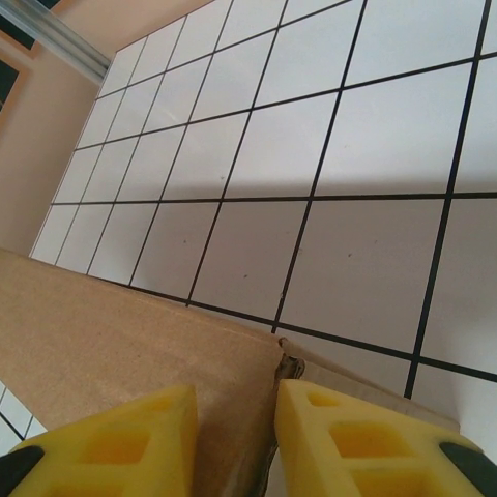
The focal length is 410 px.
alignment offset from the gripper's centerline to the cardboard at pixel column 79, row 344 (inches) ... left: 2.3, down: 1.1
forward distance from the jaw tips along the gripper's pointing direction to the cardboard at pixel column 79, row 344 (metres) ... 0.055
